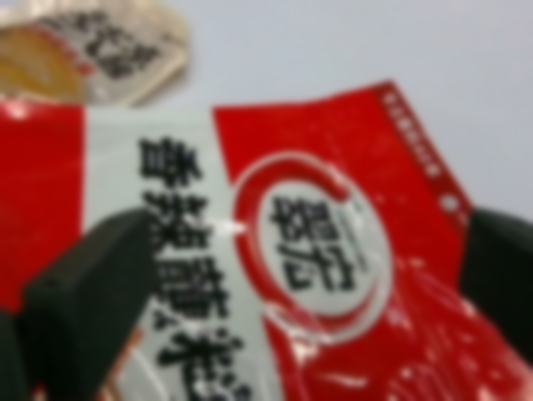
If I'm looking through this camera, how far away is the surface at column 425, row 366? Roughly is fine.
12 cm
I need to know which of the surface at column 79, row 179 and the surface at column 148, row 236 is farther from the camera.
the surface at column 79, row 179
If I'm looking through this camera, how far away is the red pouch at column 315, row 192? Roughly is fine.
16 cm
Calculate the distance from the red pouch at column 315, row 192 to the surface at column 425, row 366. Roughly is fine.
8 cm
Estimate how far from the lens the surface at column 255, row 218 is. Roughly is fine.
15 cm
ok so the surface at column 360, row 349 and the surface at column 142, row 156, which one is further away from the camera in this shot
the surface at column 142, row 156
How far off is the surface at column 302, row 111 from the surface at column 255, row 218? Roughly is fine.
7 cm
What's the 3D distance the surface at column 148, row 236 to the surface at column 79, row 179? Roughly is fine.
6 cm
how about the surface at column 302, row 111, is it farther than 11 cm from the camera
yes
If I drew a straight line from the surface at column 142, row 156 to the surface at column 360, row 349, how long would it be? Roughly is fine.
11 cm
